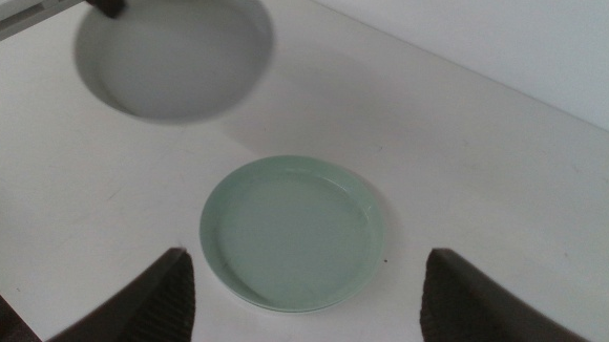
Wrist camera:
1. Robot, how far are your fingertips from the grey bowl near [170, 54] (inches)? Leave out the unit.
14.5
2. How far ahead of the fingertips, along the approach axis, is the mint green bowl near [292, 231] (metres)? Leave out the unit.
0.331
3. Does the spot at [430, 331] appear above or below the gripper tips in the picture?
below
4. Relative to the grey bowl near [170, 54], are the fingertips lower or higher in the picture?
lower
